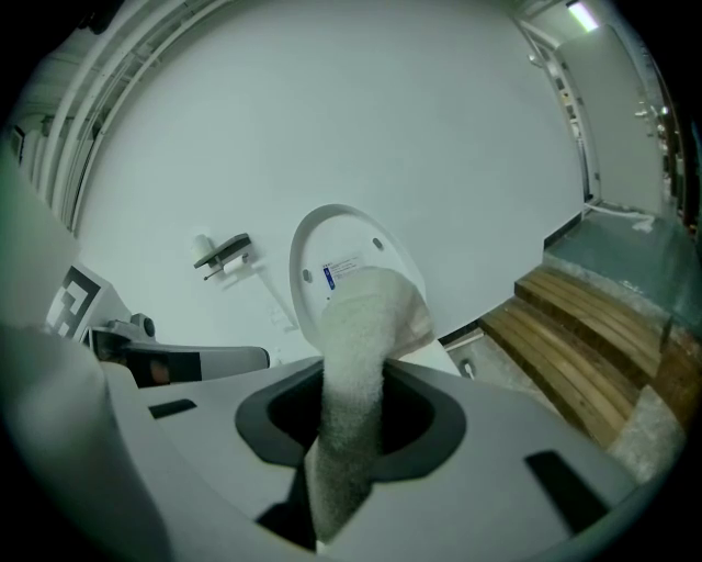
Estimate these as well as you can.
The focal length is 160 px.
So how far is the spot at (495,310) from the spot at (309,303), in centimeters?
It's about 114.3 centimeters.
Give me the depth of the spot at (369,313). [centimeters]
About 9.1 centimeters from the camera.
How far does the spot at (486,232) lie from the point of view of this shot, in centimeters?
Somewhere near 71.5 centimeters.
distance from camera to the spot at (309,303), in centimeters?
It's roughly 56.8 centimeters from the lens.
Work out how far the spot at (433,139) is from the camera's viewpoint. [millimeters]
It's 554 millimeters away.
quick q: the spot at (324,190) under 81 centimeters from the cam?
yes
